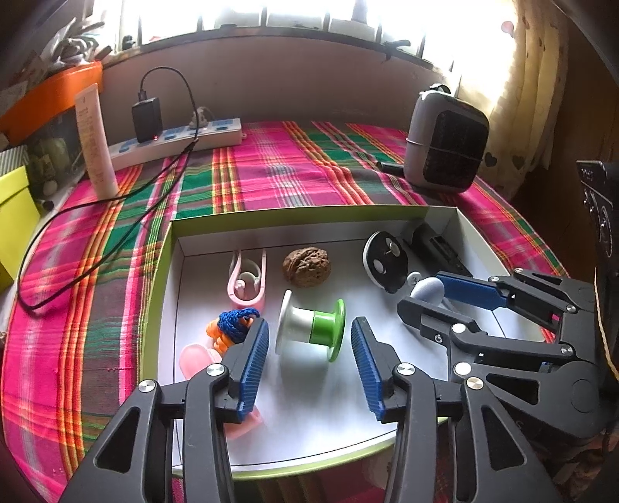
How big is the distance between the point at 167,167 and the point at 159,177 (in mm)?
17

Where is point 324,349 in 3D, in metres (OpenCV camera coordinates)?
(0.008, 0.049, 0.129)

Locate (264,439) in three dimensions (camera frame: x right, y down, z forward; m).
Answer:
(-0.022, 0.086, 0.092)

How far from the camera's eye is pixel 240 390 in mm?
68

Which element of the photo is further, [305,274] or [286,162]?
[286,162]

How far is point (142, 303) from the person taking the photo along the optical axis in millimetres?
134

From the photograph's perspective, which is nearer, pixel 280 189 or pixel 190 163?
pixel 280 189

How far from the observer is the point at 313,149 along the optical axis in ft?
1.050

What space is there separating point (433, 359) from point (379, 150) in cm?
33.8

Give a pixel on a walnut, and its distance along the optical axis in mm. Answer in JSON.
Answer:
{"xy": [306, 267], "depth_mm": 138}

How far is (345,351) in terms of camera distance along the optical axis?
129 millimetres

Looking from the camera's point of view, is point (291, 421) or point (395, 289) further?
point (395, 289)

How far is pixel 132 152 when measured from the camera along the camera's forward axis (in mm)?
252

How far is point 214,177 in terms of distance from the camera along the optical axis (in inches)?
9.48

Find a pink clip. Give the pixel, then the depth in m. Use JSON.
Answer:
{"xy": [248, 279], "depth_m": 0.139}

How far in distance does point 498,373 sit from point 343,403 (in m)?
0.079

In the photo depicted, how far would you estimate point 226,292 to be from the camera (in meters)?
0.146

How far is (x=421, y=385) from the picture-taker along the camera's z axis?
2.57 inches

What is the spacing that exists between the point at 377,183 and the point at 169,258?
234 millimetres
